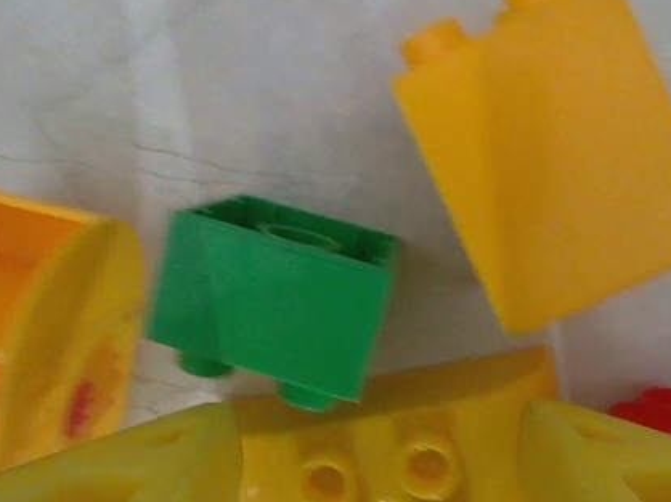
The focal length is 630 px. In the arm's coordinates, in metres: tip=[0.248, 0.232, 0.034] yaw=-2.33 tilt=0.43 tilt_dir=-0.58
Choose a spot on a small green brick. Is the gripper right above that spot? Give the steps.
Small green brick: pixel (280, 292)
Going straight down, the gripper lands at: (381, 415)
Error right in the image ≈ -0.012 m
Error up in the image ≈ 0.023 m
Image right, in the arm's axes = (cos(yaw), sin(yaw)) = (cos(-2.33), sin(-2.33)) = (-0.688, -0.725)
Image up, in the arm's axes = (-sin(yaw), cos(yaw)) = (0.725, -0.688)
Move = error right × image right + error up × image up = -0.012 × (-0.688, -0.725) + 0.023 × (0.725, -0.688) = (0.025, -0.007) m
New position = tip + move = (0.248, 0.232) + (0.025, -0.007) = (0.273, 0.225) m
Distance to move = √(0.025² + (-0.007)²) = 0.026 m
Lined up (within 0.02 m)? 0.026 ≥ 0.02, so no
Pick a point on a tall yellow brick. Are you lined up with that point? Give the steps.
Tall yellow brick: pixel (561, 156)
Going straight down, the gripper lands at: (381, 415)
Error right in the image ≈ 0.025 m
Error up in the image ≈ 0.040 m
Image right, in the arm's axes = (cos(yaw), sin(yaw)) = (cos(-2.33), sin(-2.33)) = (-0.688, -0.725)
Image up, in the arm's axes = (-sin(yaw), cos(yaw)) = (0.725, -0.688)
Move = error right × image right + error up × image up = 0.025 × (-0.688, -0.725) + 0.040 × (0.725, -0.688) = (0.012, -0.046) m
New position = tip + move = (0.248, 0.232) + (0.012, -0.046) = (0.260, 0.186) m
Distance to move = √(0.012² + (-0.046)²) = 0.048 m
Lined up (within 0.02 m)? 0.048 ≥ 0.02, so no
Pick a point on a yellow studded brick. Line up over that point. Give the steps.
Yellow studded brick: pixel (392, 445)
Going straight down, the gripper lands at: (381, 415)
Error right in the image ≈ 0.002 m
Error up in the image ≈ -0.005 m
Image right, in the arm's axes = (cos(yaw), sin(yaw)) = (cos(-2.33), sin(-2.33)) = (-0.688, -0.725)
Image up, in the arm's axes = (-sin(yaw), cos(yaw)) = (0.725, -0.688)
Move = error right × image right + error up × image up = 0.002 × (-0.688, -0.725) + (-0.005) × (0.725, -0.688) = (-0.005, 0.002) m
New position = tip + move = (0.248, 0.232) + (-0.005, 0.002) = (0.243, 0.234) m
Distance to move = √((-0.005)² + 0.002²) = 0.005 m
Lined up already (within 0.02 m)? 0.005 < 0.02, so yes
